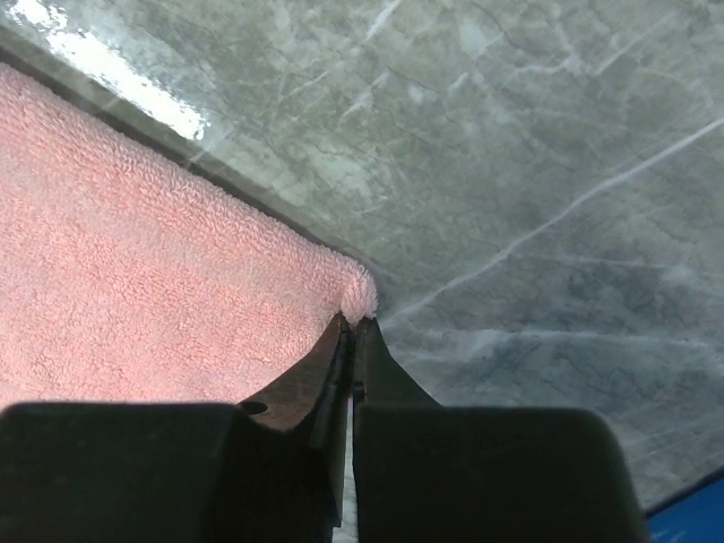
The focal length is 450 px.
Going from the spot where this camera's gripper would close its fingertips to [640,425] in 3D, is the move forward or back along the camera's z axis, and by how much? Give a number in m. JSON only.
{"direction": "forward", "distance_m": 0.028}

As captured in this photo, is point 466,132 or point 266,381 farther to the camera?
point 266,381

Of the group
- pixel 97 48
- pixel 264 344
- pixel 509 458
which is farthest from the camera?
pixel 264 344

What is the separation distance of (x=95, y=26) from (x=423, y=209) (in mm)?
98

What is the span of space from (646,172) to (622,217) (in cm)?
1.4

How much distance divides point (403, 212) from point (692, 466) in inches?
6.80

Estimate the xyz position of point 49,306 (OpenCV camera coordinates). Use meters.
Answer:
(-0.106, 0.012, 0.145)

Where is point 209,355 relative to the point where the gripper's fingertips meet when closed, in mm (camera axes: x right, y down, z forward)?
(-51, 12, 6)

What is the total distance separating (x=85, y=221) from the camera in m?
0.129

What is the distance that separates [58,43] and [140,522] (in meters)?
0.129

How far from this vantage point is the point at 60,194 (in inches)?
4.92

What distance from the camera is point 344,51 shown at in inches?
4.43

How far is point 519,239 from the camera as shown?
0.137m

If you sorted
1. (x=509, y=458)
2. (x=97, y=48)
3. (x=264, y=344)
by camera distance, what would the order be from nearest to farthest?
(x=509, y=458) < (x=97, y=48) < (x=264, y=344)

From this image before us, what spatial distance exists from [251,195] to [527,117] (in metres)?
0.081

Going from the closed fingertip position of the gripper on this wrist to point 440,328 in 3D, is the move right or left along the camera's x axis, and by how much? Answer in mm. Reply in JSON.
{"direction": "right", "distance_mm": 29}

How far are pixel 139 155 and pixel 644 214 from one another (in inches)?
5.81

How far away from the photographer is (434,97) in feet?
0.386

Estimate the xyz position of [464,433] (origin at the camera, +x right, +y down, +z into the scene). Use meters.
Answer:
(0.007, 0.012, 0.032)

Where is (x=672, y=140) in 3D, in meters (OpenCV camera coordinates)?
(0.084, -0.036, 0.123)

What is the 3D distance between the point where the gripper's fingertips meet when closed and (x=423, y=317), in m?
0.024

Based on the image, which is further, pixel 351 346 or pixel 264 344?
pixel 264 344

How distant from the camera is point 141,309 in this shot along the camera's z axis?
14.5cm

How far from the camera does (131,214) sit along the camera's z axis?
0.420ft

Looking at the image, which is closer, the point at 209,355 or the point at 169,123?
the point at 169,123

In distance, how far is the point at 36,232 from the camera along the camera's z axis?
0.132 m

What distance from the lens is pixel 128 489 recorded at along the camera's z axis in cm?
3.0
